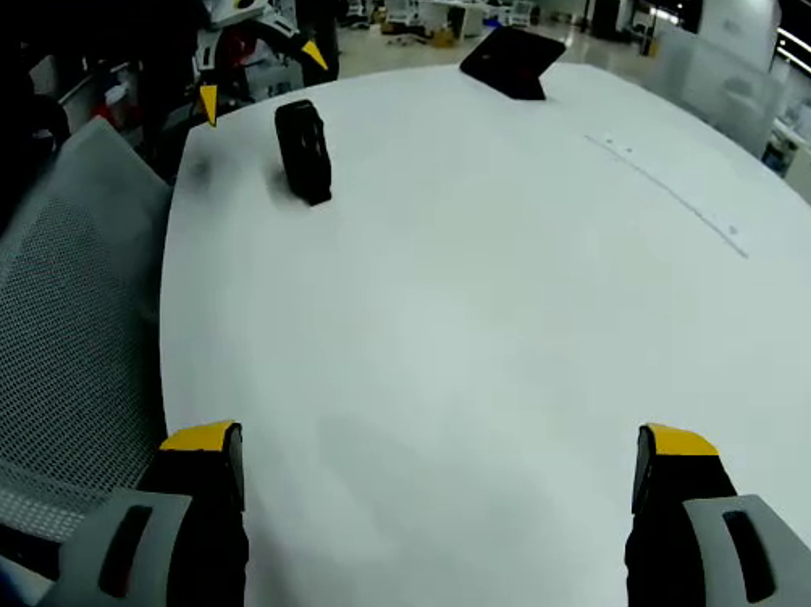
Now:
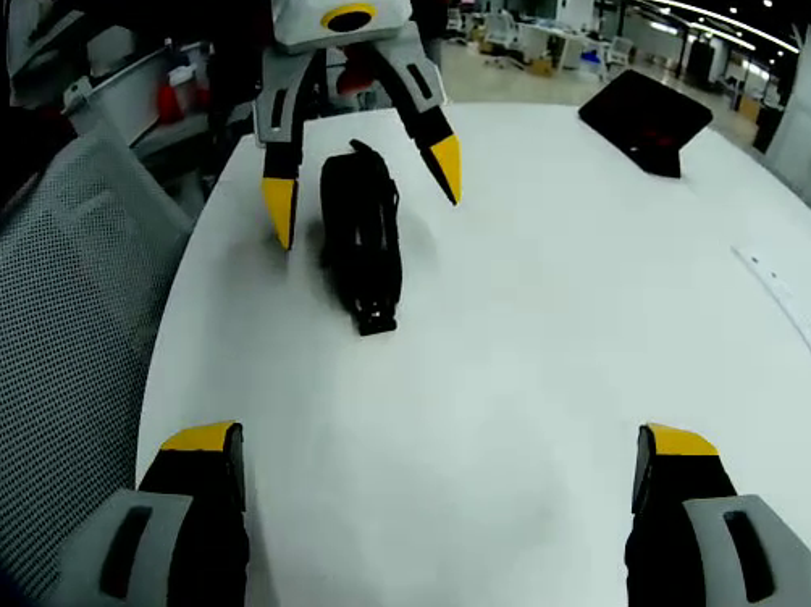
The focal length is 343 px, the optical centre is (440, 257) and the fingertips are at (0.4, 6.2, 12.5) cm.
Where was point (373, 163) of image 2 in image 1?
[305, 107]
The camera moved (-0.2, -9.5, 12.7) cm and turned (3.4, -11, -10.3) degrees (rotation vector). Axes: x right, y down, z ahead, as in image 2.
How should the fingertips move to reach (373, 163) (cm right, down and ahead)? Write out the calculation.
In image 1: (305, 107)
Lens distortion: too large to triangulate
Depth by eye ≈ 21.6 cm
Right of the camera ≈ -4.3 cm
Down from the camera ≈ -6.2 cm
From the fingertips = (right, down, depth) - fingertips = (-4.3, -6.2, 21.6) - (0.4, 6.2, 12.5) = (-4.7, -12.4, 9.1) cm
Would the fingertips close on that exact spot? no
